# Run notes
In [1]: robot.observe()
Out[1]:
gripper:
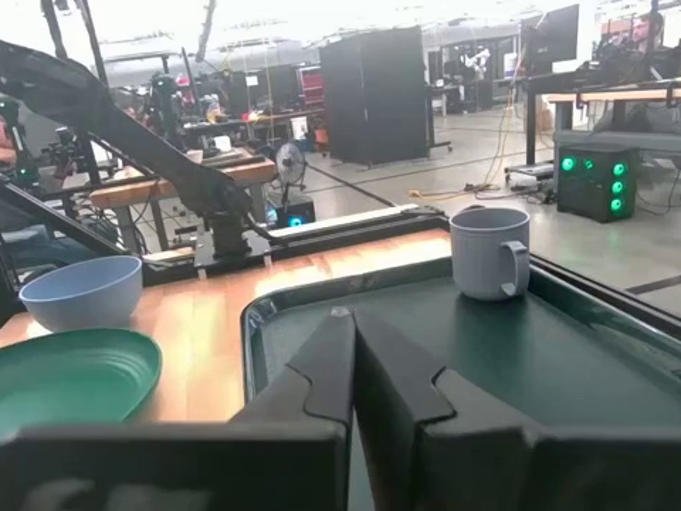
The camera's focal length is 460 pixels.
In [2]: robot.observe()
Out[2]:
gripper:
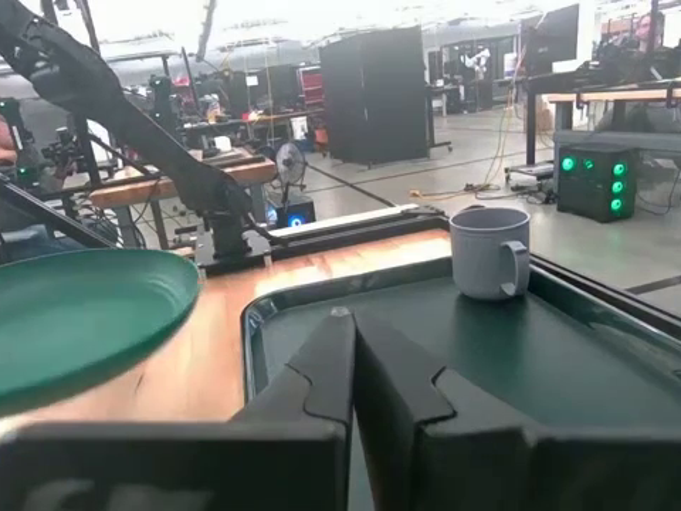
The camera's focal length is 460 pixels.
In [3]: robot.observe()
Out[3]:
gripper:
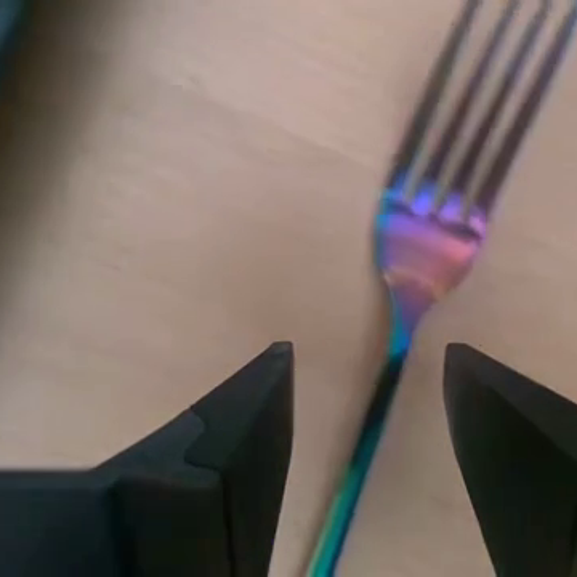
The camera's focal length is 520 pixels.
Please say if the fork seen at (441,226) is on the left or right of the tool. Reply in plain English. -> Right, as far as I can tell.
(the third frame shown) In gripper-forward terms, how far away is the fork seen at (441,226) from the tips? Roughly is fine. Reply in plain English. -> 2cm.
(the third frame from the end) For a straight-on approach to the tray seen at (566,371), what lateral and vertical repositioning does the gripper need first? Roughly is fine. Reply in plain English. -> Move 21cm to the right and 18cm down.
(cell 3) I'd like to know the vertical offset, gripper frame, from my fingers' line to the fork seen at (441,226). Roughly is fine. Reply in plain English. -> Target offset 3cm up.
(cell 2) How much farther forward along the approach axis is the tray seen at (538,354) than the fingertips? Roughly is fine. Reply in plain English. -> Approximately 27cm.
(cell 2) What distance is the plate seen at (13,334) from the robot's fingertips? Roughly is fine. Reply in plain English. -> About 39cm.
